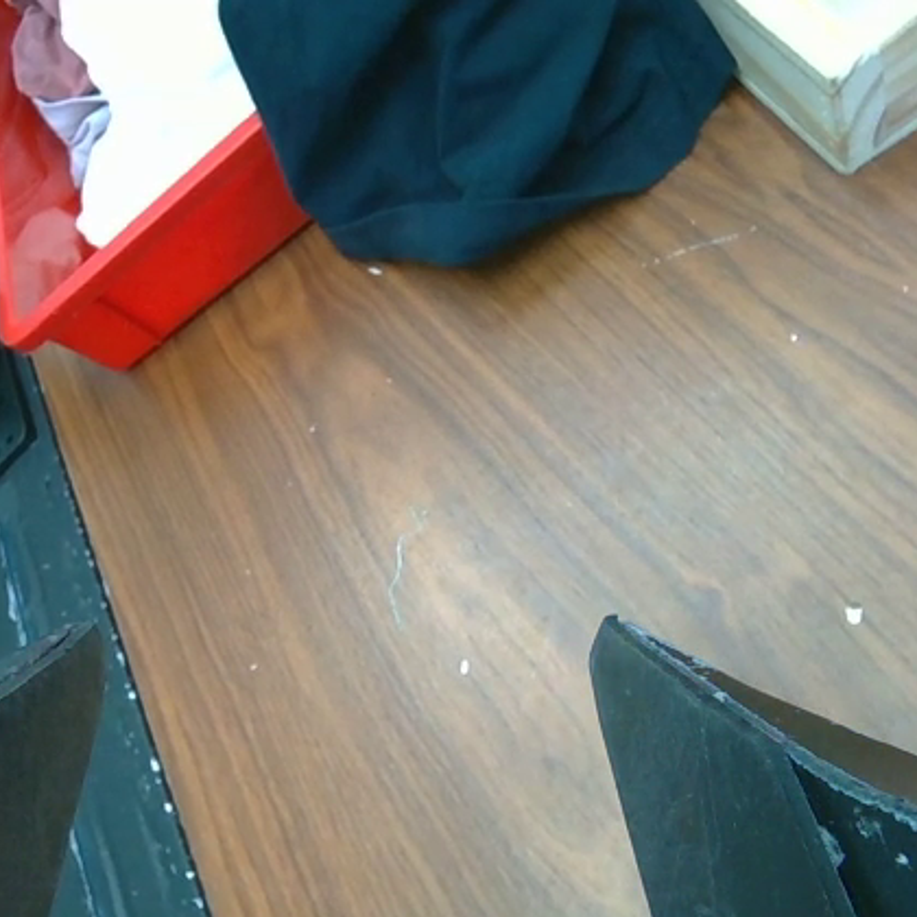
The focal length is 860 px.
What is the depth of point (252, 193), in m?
0.439
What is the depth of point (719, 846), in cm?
9.9
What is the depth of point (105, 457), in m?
0.521
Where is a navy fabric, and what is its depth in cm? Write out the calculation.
Position in the image: (439, 129)
Endpoints: (269, 133), (697, 133)
Apparent span = 697 - 269 = 428 px
Physical span ≈ 18.0 cm
Depth = focal length · physical span / apparent span = 860 · 18.0 / 428 = 36.2 cm
